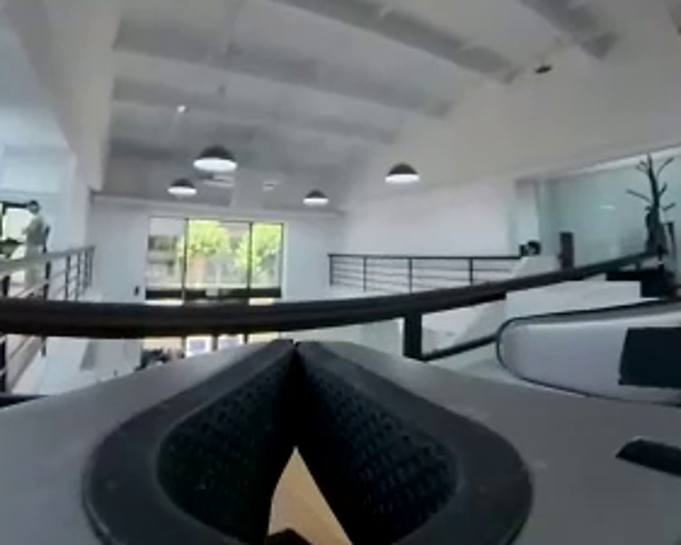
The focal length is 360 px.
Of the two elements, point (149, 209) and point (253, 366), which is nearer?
point (253, 366)

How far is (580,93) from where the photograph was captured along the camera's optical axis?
4.534 meters

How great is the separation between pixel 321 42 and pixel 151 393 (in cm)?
509.8

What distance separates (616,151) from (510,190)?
188.1 cm

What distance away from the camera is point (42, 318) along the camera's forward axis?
2.319 feet

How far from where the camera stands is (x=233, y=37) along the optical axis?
3913 millimetres

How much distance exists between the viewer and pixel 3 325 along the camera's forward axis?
66.3cm

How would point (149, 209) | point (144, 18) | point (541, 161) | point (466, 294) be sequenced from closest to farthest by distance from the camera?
point (466, 294) < point (144, 18) < point (541, 161) < point (149, 209)

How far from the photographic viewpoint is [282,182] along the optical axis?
717.4 cm

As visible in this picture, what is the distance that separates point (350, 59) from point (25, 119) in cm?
488.1

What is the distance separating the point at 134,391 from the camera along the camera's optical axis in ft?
0.267

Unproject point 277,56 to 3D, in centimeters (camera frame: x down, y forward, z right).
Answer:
(-301.4, 450.2, -84.8)

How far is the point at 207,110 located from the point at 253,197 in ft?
6.769

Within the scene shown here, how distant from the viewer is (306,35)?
3987mm

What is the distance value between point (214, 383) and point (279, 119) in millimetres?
6435

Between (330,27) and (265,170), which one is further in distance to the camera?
(265,170)

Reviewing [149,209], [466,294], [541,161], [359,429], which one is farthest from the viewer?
[149,209]

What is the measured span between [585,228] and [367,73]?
4369mm

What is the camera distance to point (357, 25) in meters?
3.587

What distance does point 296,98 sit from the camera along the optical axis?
5.449 meters

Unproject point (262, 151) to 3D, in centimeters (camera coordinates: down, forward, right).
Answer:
(-239.0, 694.4, -153.9)

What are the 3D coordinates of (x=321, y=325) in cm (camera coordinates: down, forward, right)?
(16.0, 113.0, -5.6)

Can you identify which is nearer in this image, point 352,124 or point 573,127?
point 573,127
